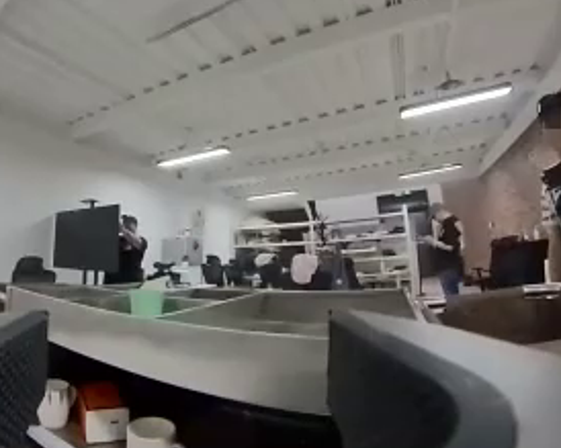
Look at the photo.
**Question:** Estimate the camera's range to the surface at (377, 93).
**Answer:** 3.66 m

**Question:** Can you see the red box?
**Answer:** yes

